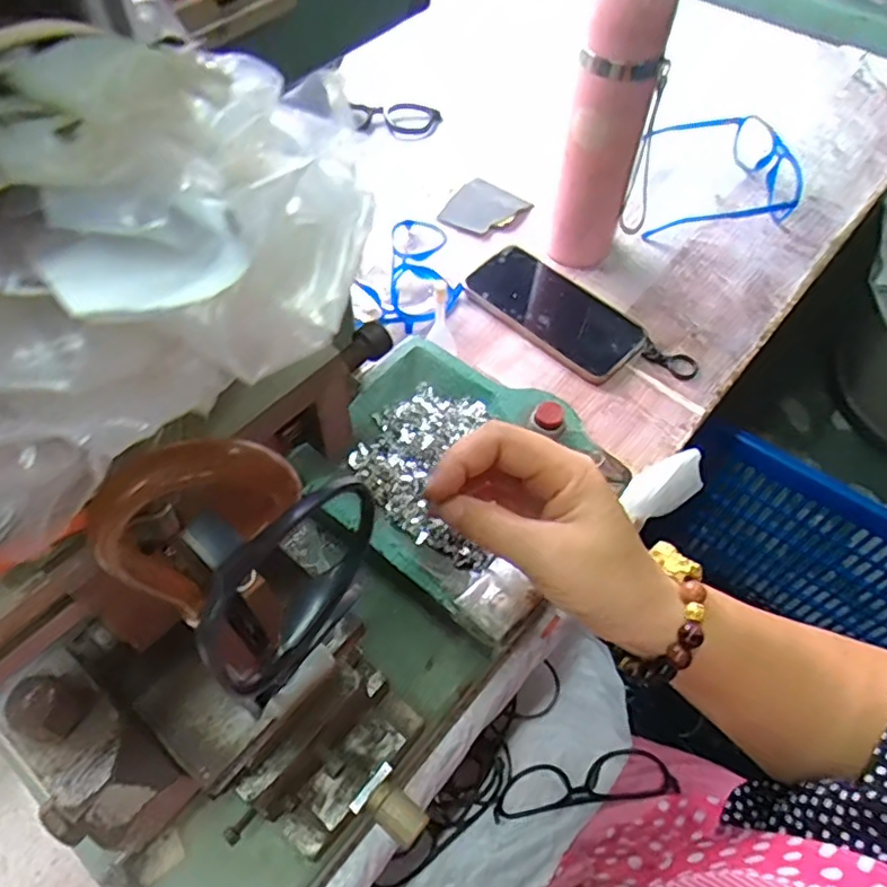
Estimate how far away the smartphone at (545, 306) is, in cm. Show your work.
Edges: (483, 263), (628, 361)
Physical size parallel to the image plane ≈ 15.7 cm
Size in pixels = √((628 - 483)² + (361 - 263)²) = 175 px
Focal length ≈ 660 px
Distance = focal length × physical size / size in pixels = 660 × 15.7 / 175 = 59.2 cm
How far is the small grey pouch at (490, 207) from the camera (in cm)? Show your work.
Edges: (437, 220), (532, 205)
Physical size parallel to the image plane ≈ 9.7 cm
Size in pixels = √((532 - 437)² + (220 - 205)²) = 96 px
Distance = focal length × physical size / size in pixels = 660 × 9.7 / 96 = 66.7 cm
